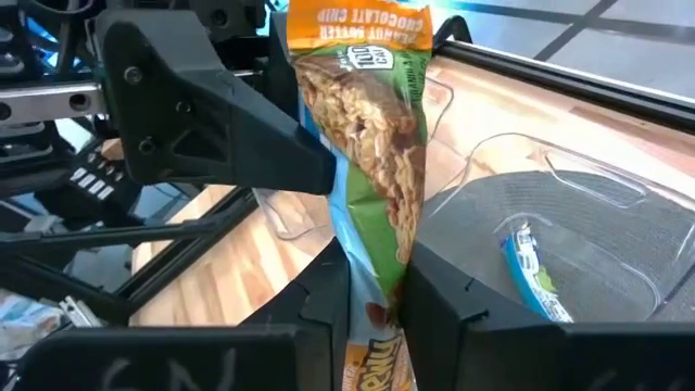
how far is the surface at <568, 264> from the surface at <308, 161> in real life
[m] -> 0.320 m.
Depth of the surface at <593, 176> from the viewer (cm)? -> 35.8 cm.
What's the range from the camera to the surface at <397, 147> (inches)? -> 3.2 in.
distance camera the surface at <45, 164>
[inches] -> 4.9 in.
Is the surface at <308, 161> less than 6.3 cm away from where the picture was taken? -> No.
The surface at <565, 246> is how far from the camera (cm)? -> 33.3 cm.
